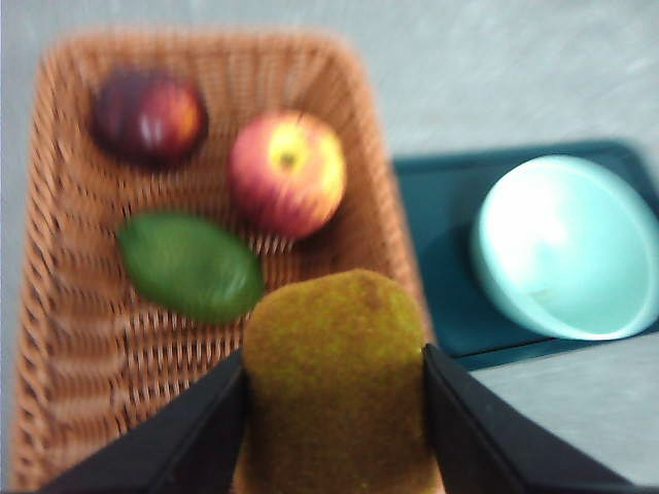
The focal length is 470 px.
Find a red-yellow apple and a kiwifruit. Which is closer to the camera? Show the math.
Red-yellow apple: at (288, 174), depth ≈ 26.0 cm
Kiwifruit: at (335, 380), depth ≈ 10.0 cm
Compare the depths: 10.0 < 26.0
Answer: kiwifruit
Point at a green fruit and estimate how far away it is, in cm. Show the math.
Location: (191, 266)
Opposite edges: (169, 309), (208, 220)
Size in pixels = √((208 − 169)² + (309 − 220)²) = 97 px
Real size ≈ 5.2 cm
Distance from the camera = focal length × real size / size in pixels = 470 × 5.2 / 97 = 25.2 cm
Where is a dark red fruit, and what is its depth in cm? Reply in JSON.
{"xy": [146, 115], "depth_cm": 26.6}
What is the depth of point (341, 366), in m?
0.101
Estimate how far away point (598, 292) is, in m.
0.326
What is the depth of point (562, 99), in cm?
42.9
